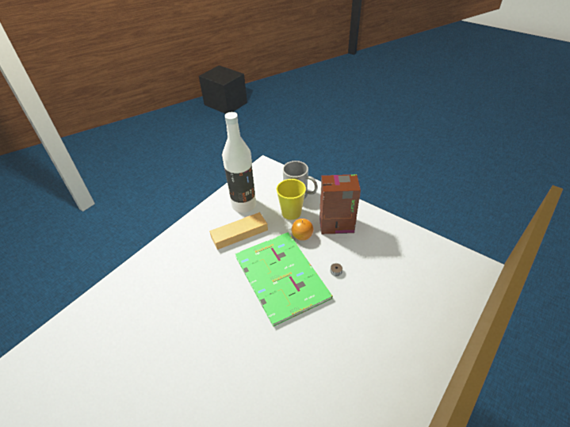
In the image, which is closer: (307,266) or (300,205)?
(307,266)

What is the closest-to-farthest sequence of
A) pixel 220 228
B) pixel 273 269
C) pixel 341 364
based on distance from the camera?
1. pixel 341 364
2. pixel 273 269
3. pixel 220 228

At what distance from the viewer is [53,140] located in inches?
85.83

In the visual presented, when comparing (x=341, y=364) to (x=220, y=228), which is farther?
(x=220, y=228)

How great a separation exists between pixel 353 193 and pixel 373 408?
1.590ft

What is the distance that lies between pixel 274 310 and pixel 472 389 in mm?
469

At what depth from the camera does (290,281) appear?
95.8 cm

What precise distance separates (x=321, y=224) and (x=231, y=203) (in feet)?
0.936

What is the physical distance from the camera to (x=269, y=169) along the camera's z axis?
1296 millimetres

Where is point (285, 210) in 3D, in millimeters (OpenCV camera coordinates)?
(2, -9, 1097)

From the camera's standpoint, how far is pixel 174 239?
42.76 inches

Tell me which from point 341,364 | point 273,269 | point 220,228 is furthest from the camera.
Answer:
point 220,228

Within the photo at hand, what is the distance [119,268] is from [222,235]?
27.9 centimetres

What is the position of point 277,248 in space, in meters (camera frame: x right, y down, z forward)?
(-0.019, 0.093, 1.034)

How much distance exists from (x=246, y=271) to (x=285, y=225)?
0.642 feet

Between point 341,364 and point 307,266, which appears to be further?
point 307,266

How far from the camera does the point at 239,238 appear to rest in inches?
42.02

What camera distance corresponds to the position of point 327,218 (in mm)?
1038

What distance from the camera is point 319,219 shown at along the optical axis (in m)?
1.112

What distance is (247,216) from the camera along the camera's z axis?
110.0cm

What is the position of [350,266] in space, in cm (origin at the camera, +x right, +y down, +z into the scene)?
(17.0, 13.7, 100.2)

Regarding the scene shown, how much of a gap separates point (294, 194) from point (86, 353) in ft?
2.140

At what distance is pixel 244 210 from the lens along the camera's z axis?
1.147 m
